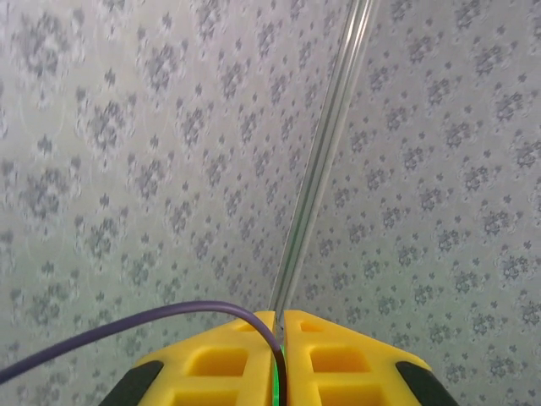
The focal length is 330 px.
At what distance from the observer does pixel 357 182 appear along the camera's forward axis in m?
0.727

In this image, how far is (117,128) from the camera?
0.343 meters

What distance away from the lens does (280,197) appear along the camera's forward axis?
2.287 ft

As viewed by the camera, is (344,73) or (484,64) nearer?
(484,64)

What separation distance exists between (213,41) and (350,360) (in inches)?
16.30

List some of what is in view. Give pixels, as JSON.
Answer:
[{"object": "purple cable", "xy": [128, 326]}]

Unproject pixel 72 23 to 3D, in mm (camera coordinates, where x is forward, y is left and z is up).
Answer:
(276, 170, 151)

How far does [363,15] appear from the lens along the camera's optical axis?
636 millimetres

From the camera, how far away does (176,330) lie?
56.8cm

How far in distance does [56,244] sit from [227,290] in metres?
0.376

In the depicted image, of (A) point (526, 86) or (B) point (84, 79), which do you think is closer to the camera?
(B) point (84, 79)

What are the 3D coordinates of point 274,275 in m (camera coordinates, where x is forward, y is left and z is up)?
(0.829, 0.001, -0.179)

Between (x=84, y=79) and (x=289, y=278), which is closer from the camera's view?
(x=84, y=79)

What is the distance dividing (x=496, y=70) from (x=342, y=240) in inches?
17.20

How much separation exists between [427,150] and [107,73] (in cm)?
55.9

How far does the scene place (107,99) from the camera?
32.4 cm

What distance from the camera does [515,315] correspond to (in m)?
0.604

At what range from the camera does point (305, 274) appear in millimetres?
842
